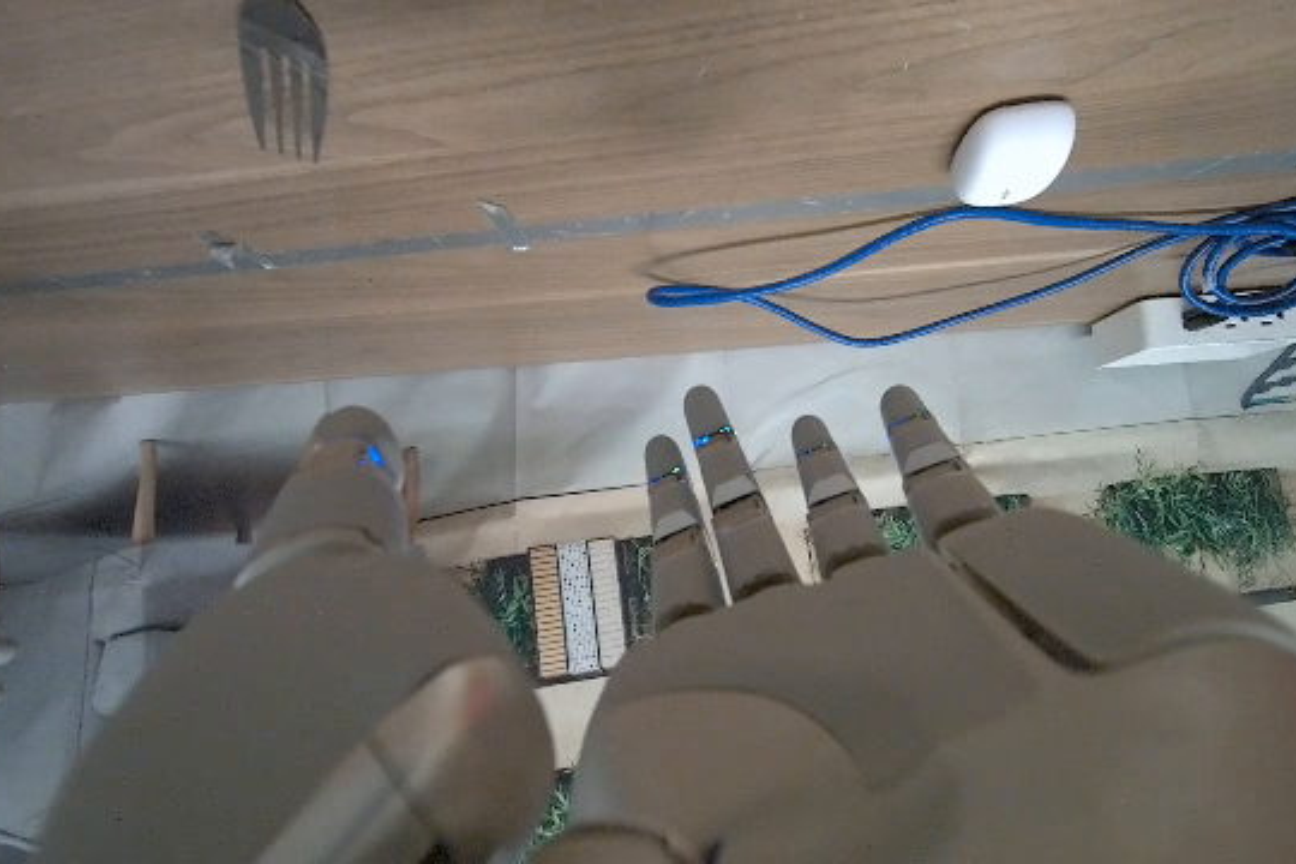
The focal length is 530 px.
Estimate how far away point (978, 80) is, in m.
0.225
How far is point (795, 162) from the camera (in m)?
0.272
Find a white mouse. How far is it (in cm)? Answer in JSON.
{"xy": [1016, 145], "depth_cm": 24.1}
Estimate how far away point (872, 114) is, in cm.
24.2
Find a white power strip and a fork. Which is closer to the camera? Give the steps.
White power strip: pixel (1138, 337), depth ≈ 50.8 cm
Fork: pixel (284, 63), depth ≈ 19.6 cm
Compare the depths: 19.6 < 50.8
Answer: fork
